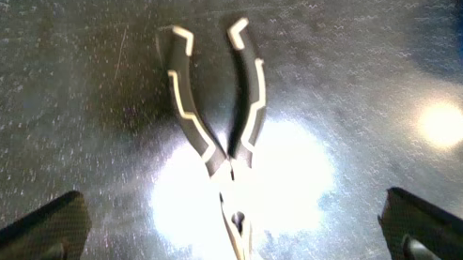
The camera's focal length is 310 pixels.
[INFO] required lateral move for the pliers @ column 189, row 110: Left.
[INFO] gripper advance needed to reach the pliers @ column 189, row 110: 9 cm.
